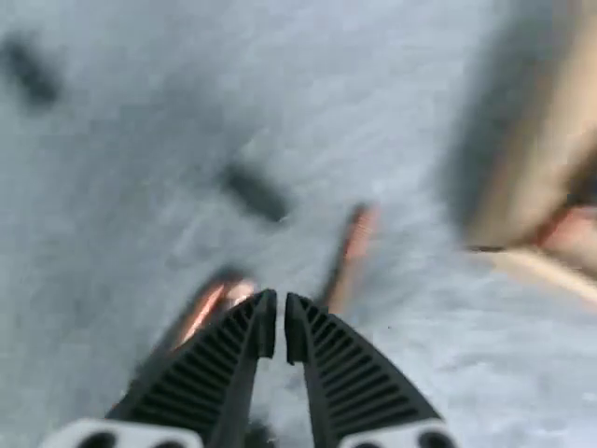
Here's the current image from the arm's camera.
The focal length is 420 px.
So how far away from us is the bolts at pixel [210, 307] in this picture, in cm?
Around 21.1 cm.
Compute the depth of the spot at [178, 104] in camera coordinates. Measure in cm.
Around 22.1 cm.
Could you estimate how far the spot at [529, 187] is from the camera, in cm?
Around 17.8 cm.
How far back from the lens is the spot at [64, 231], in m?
Around 0.217 m.
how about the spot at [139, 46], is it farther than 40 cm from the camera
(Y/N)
N.
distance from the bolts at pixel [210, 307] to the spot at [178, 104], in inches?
Around 4.2 in.
